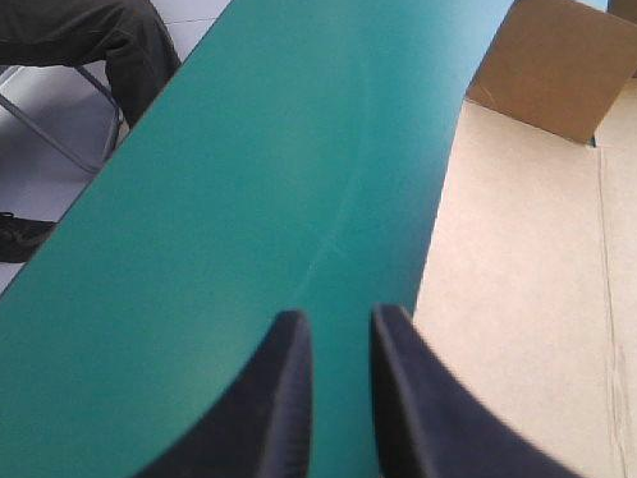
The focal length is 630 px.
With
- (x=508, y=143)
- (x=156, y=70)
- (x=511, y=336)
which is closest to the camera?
(x=511, y=336)

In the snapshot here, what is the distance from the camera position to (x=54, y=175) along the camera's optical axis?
191.1cm

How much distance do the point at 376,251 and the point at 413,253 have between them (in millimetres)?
22

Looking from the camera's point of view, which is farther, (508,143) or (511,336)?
(508,143)

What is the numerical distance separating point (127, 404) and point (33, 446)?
0.044 metres

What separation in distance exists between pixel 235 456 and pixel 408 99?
46.2cm

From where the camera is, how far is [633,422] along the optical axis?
0.945 feet

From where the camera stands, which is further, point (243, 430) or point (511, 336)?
point (511, 336)

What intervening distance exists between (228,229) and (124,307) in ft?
0.262

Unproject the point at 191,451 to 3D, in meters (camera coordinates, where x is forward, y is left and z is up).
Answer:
(0.076, 0.015, -0.024)

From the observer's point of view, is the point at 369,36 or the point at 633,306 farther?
the point at 369,36

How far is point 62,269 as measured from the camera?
0.399m

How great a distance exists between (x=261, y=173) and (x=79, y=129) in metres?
1.808

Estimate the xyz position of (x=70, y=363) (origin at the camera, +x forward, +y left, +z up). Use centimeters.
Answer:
(34.4, 13.0, -6.5)

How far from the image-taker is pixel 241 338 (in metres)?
0.344

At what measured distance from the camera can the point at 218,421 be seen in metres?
0.083

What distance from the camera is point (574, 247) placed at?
14.47 inches

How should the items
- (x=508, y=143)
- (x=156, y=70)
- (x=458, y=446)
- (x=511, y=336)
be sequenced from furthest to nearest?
1. (x=156, y=70)
2. (x=508, y=143)
3. (x=511, y=336)
4. (x=458, y=446)

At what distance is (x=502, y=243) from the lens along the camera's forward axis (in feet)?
1.226

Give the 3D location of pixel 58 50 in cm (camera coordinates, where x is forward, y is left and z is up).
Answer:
(142.5, 58.8, 42.8)

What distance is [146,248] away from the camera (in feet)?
1.326

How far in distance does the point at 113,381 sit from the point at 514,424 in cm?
19.7

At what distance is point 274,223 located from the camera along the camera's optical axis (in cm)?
41.0
